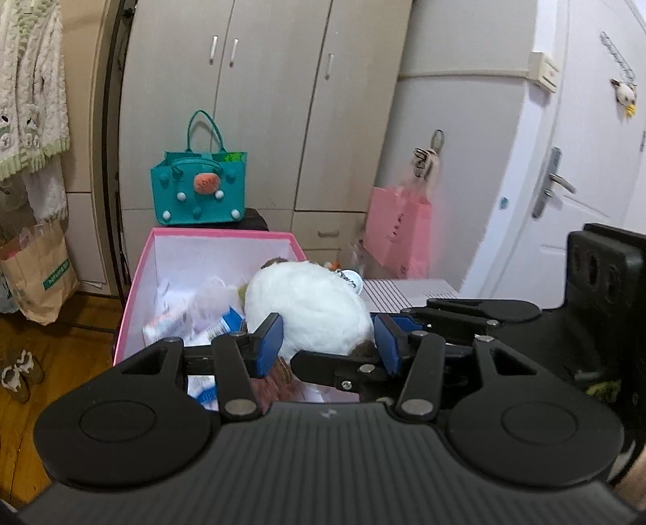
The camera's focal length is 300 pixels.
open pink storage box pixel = (x=137, y=278)
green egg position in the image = Can't see any green egg
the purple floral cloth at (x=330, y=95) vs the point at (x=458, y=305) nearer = Not found
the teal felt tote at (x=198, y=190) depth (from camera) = 0.825 m
